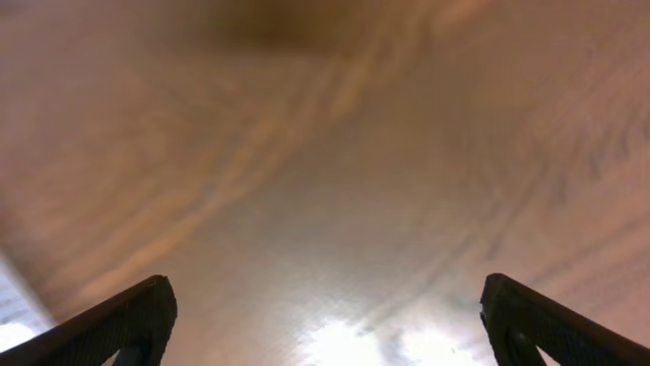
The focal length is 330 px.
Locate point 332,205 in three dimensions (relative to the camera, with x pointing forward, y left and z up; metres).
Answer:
(0.284, -0.009, -0.021)

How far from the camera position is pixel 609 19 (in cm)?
26.6

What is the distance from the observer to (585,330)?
0.200 ft

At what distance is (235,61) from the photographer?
0.915ft

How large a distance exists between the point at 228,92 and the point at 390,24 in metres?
0.148

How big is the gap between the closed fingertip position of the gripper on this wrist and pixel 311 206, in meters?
0.190

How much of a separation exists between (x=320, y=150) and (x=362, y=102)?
0.054 metres

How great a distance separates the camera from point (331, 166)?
0.282 m

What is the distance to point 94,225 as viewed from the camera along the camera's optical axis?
292 millimetres

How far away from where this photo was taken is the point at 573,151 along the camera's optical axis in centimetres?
27.4

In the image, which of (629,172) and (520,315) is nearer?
(520,315)

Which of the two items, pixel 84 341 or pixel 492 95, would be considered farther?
pixel 492 95

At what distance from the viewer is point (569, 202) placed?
0.277 metres

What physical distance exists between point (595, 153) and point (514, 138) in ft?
0.226

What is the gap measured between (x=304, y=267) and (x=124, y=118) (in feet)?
0.669

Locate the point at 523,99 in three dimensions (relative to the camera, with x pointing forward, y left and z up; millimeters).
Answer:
(273, -168, 69)

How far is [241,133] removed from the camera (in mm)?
283

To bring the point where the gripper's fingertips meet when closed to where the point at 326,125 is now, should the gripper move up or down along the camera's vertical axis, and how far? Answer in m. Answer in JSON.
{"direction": "up", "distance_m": 0.082}

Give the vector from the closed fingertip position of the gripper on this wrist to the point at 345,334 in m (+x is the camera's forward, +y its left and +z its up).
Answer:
(0.196, -0.021, -0.101)

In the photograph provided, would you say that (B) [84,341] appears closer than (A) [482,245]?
Yes

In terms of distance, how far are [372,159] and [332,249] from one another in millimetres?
85

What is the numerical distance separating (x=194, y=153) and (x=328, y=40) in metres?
0.149

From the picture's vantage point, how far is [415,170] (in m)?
0.280

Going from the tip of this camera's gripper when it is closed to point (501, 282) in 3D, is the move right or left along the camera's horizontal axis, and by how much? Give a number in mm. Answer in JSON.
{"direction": "right", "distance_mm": 47}

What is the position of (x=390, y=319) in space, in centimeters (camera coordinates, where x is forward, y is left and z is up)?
(28.9, -6.0, -12.1)
